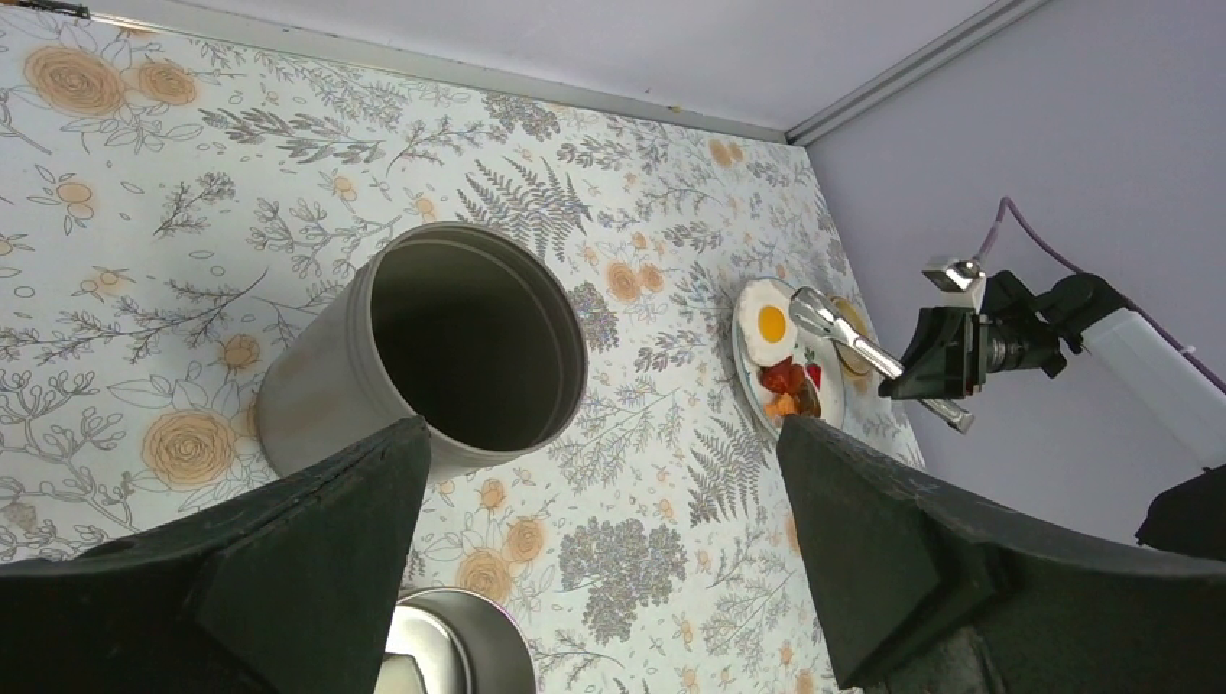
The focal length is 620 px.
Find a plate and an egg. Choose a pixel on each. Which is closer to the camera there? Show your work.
Plate: pixel (814, 347), depth ≈ 75.6 cm
Egg: pixel (768, 328), depth ≈ 65.2 cm
Comparison: 65.2 < 75.6
Answer: egg
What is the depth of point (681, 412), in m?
0.569
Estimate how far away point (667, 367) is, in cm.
57.3
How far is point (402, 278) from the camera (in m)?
0.284
